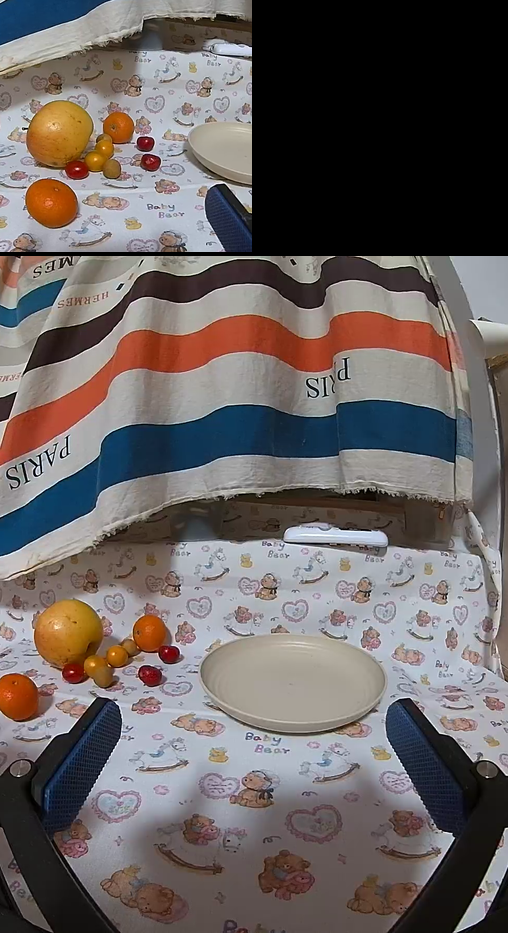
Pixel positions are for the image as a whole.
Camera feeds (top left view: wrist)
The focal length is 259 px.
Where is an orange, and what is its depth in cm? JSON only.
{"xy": [118, 126], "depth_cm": 40.0}
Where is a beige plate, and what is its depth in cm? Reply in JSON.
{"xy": [248, 153], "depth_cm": 34.9}
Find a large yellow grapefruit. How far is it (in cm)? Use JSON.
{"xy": [59, 132], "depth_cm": 30.3}
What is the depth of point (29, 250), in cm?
19.7
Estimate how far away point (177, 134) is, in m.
0.440
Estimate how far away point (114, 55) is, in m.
0.415
